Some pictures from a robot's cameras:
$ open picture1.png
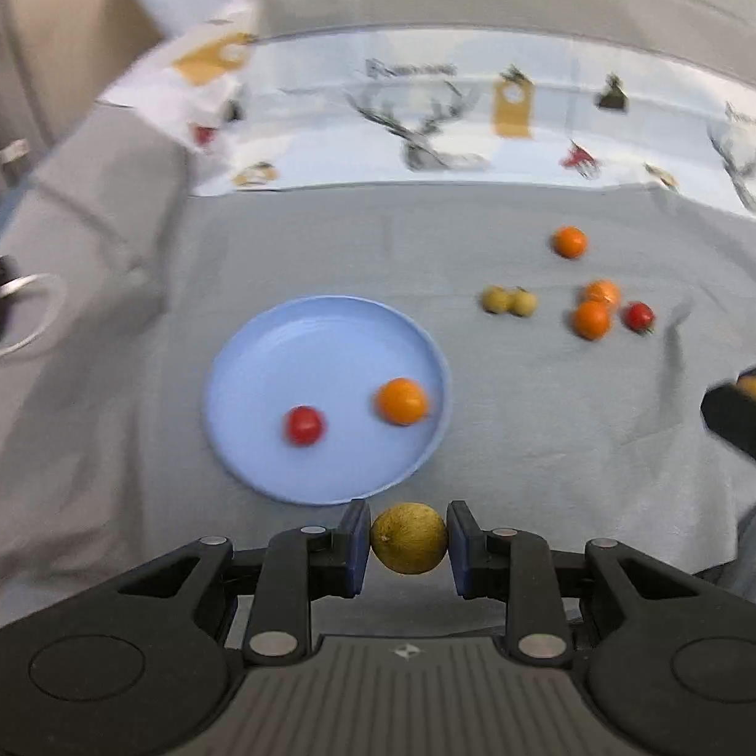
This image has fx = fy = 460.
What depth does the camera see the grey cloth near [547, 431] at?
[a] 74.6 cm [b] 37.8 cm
b
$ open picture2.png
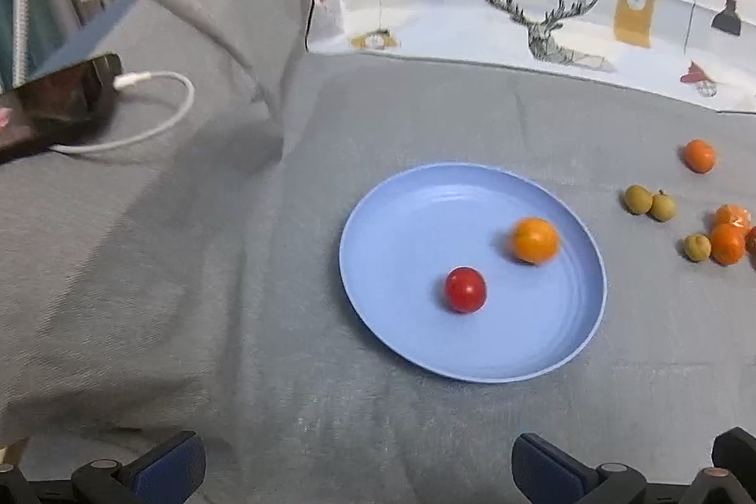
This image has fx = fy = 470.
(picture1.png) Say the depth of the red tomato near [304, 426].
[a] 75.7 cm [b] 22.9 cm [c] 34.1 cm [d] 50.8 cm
c
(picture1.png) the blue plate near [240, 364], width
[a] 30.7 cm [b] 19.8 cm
b
